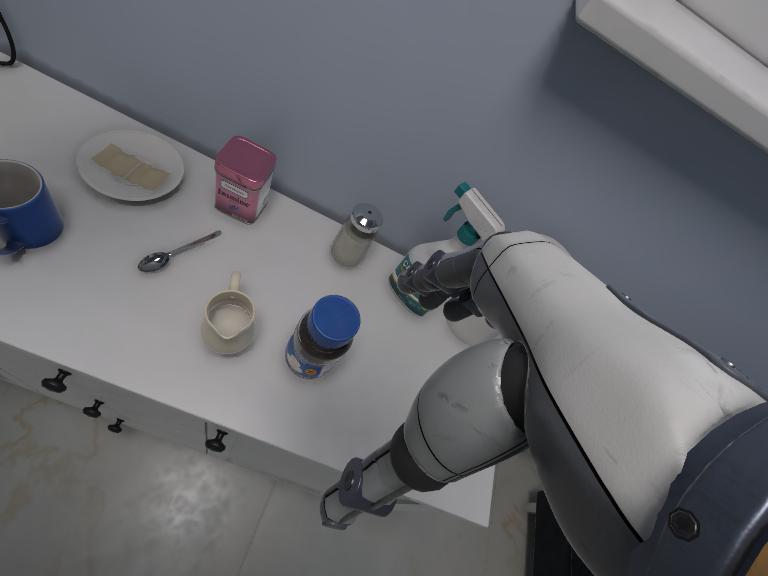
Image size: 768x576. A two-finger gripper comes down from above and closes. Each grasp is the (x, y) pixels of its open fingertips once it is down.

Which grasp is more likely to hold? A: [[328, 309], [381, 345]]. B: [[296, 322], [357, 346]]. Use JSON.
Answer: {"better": "B", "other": "finger_hits_object"}

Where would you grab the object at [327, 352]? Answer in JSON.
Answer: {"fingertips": [[301, 310], [354, 347]]}

